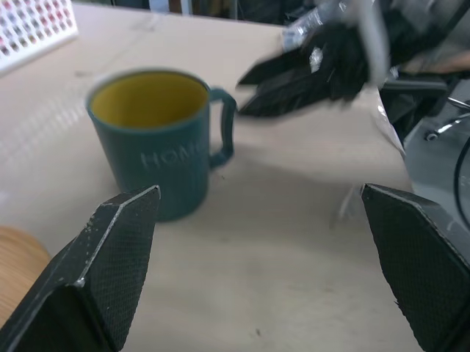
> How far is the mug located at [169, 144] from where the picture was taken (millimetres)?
I'd say 185 mm.
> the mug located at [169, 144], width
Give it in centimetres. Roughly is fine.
About 10 cm.
